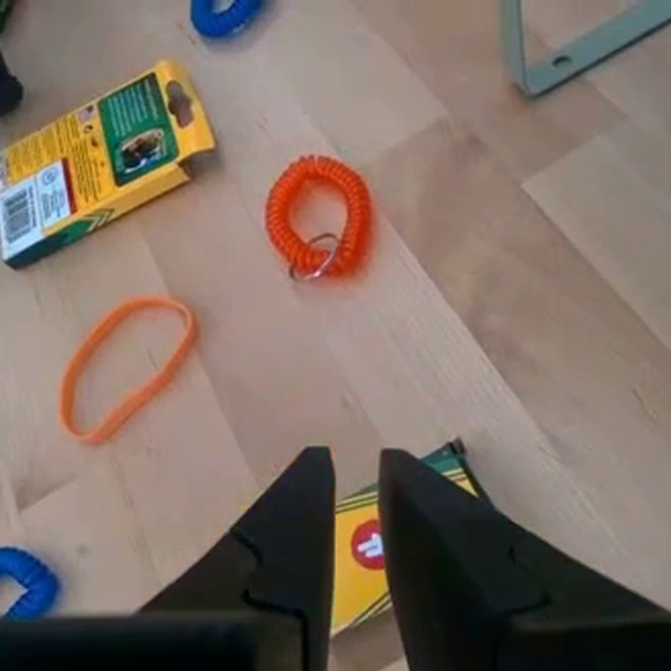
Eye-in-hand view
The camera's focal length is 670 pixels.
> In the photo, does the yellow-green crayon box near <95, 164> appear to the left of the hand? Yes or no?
yes
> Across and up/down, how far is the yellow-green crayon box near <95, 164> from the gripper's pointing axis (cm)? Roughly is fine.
left by 11 centimeters; up by 3 centimeters
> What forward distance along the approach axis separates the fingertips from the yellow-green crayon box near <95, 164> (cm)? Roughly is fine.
23 centimeters
